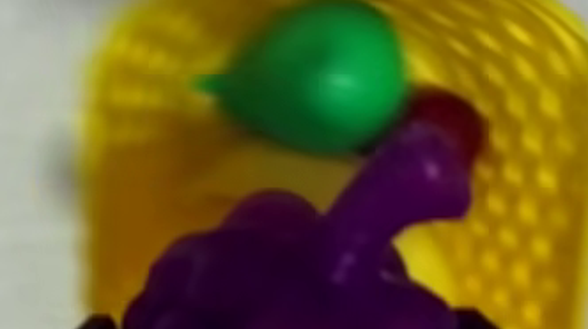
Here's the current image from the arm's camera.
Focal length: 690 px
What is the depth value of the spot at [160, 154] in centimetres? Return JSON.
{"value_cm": 28.2}
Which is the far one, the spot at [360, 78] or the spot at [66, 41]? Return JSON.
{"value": "spot at [66, 41]"}
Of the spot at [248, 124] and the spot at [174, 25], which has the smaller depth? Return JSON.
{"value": "spot at [174, 25]"}
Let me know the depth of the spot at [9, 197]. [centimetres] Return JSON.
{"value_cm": 31.3}
